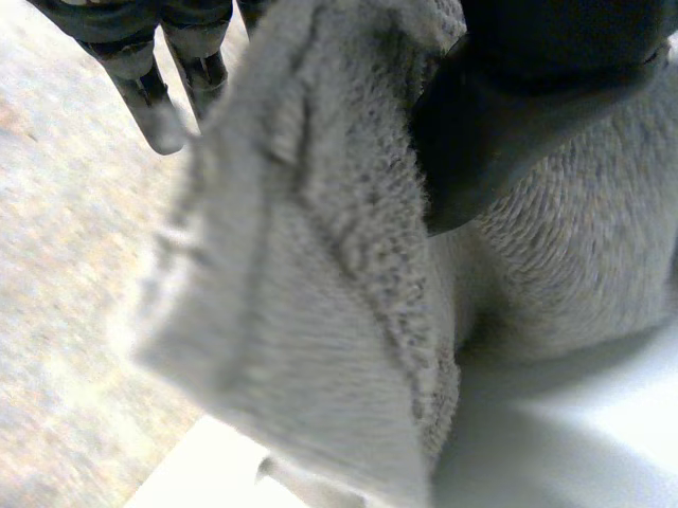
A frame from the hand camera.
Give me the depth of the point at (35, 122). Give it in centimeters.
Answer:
47.5 cm.
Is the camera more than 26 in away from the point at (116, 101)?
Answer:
No.
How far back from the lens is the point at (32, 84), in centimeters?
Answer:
47.6 cm.
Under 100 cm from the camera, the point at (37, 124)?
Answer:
Yes.
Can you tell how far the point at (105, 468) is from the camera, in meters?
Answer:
0.486 m.
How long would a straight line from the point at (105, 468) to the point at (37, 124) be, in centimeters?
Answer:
41.0 cm.
